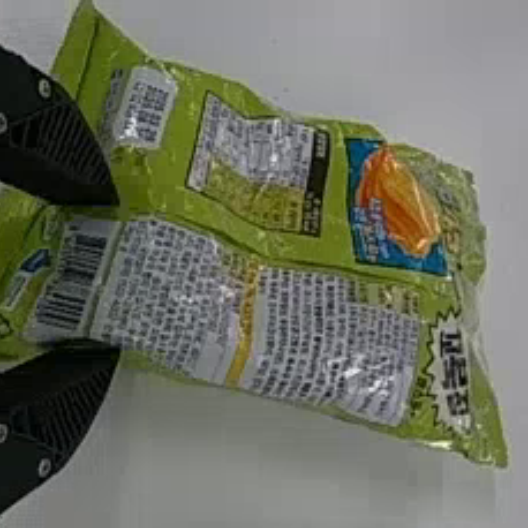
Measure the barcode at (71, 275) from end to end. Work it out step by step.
True size ≈ 3.3 cm
Edges: (55, 326), (85, 237)
Size in the image = √((85 - 55)² + (326 - 237)²) = 94 px
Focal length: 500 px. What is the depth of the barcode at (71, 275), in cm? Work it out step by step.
Depth = focal length · true size / size in the image = 500 · 3.3 / 94 = 17.6 cm
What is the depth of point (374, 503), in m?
0.230
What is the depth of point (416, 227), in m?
0.234
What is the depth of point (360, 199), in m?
0.232
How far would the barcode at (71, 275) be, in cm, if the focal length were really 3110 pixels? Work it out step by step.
Depth = focal length · true size / size in the image = 3110 · 3.3 / 94 = 109.2 cm
